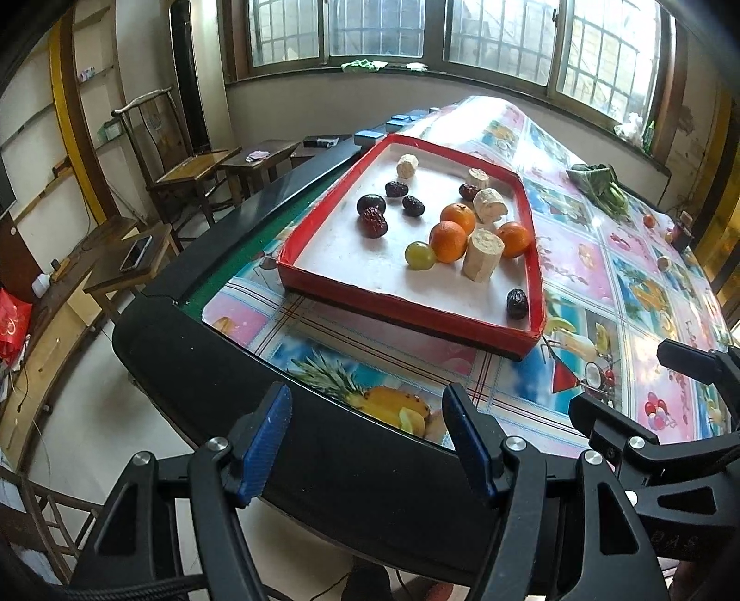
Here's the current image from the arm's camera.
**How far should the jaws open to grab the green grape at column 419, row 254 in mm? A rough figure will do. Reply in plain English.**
Maybe 23 millimeters.

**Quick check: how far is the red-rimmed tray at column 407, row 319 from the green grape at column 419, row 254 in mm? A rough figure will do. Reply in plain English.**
It comes to 60 millimeters.

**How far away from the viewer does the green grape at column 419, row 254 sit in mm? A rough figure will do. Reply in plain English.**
223 millimeters.

